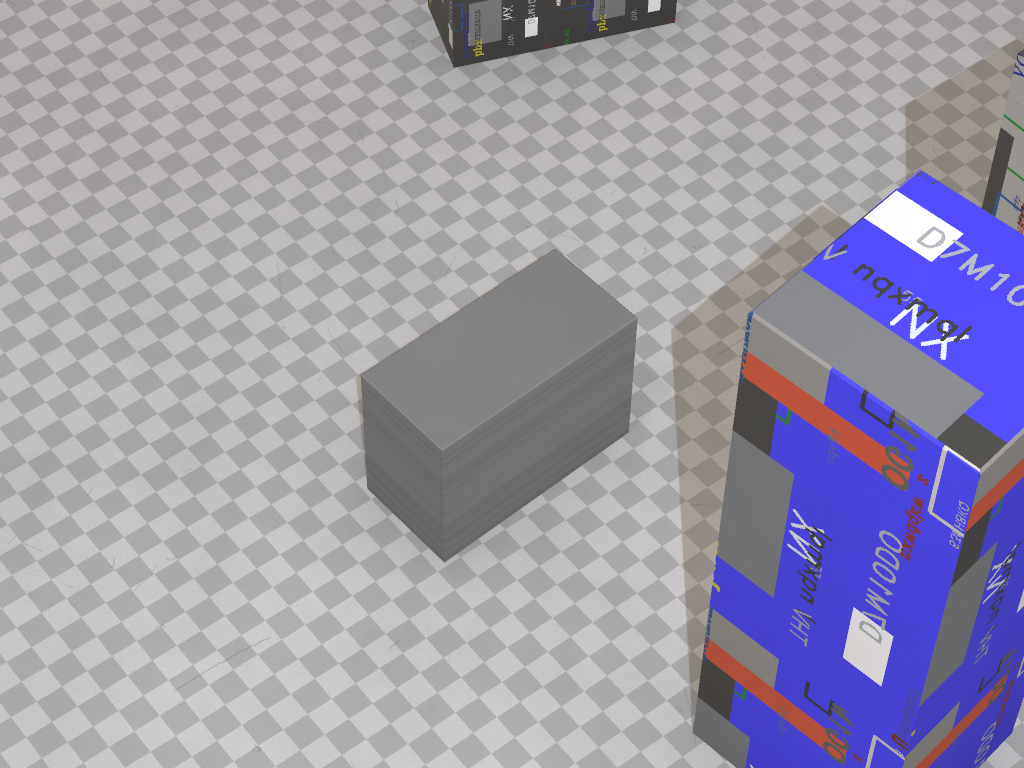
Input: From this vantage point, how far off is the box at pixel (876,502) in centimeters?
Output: About 62.6 cm.
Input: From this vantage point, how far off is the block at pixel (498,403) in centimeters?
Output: About 78.1 cm.
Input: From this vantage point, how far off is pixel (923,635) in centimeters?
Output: About 64.6 cm.
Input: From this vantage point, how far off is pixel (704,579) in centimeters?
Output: About 81.4 cm.
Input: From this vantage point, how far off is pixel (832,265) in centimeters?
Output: About 62.7 cm.
